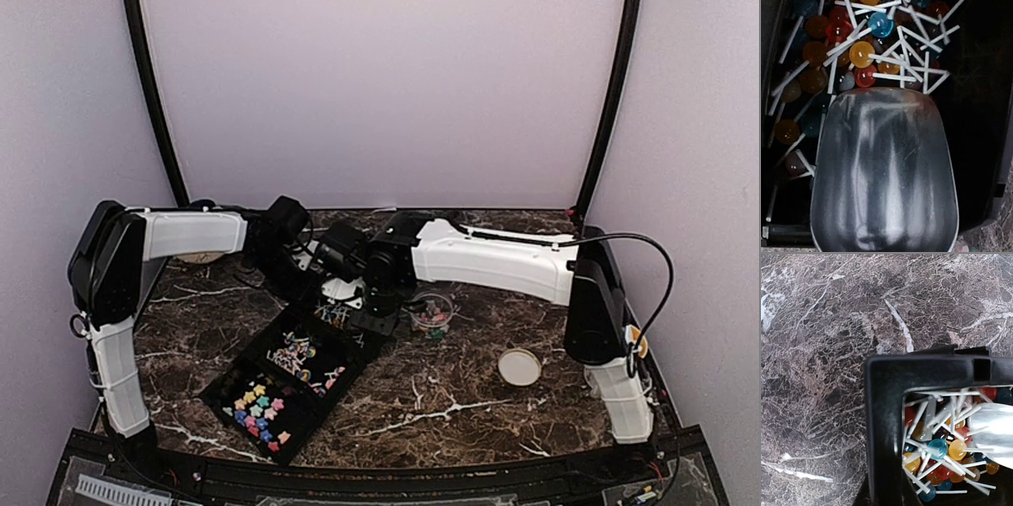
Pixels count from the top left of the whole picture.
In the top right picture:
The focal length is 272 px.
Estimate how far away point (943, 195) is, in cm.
10.8
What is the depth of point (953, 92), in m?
0.15
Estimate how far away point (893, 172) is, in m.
0.11
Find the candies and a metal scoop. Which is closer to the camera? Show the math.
Candies: pixel (850, 43), depth ≈ 13.8 cm
Metal scoop: pixel (883, 185), depth ≈ 11.1 cm
Comparison: 11.1 < 13.8
Closer to the camera: metal scoop
